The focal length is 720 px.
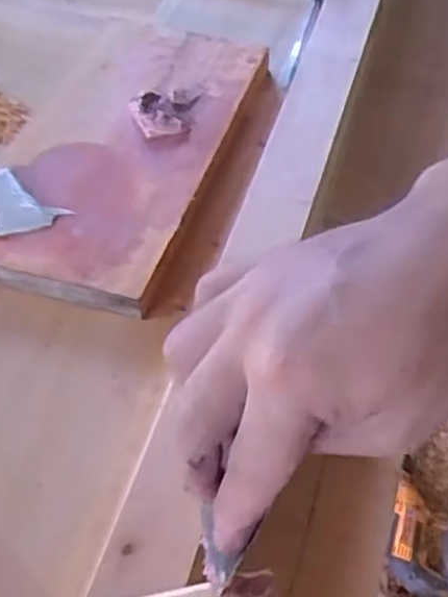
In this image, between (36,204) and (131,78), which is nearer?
(36,204)

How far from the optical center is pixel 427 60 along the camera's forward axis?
69.0 cm

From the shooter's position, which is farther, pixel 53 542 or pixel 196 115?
pixel 196 115

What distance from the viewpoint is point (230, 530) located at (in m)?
0.28

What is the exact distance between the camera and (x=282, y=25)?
641 mm

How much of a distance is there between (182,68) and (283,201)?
155 mm

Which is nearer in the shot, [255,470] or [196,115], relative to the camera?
[255,470]

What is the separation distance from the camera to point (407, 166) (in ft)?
2.16

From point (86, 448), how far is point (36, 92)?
40.5 centimetres

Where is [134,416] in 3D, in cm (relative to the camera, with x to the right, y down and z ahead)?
(-5.4, 7.1, 43.7)

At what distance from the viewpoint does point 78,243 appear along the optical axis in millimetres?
485

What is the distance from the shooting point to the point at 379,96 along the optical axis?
2.230 feet

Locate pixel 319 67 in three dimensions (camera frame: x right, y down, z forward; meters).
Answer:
(0.079, -0.191, 0.597)

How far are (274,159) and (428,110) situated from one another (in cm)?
22.3

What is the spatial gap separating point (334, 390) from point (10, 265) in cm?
30.2

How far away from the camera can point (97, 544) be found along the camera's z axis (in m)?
0.40

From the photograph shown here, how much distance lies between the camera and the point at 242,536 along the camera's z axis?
27.6 cm

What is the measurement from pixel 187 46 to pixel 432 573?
3.161ft

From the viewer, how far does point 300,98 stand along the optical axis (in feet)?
1.88

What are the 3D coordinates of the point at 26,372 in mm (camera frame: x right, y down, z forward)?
(-125, 47, 458)

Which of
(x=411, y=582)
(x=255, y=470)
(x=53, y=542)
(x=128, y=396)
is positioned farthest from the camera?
(x=411, y=582)

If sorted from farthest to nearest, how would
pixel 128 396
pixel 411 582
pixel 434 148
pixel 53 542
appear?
pixel 411 582
pixel 434 148
pixel 128 396
pixel 53 542

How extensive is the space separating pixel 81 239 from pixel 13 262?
0.05m
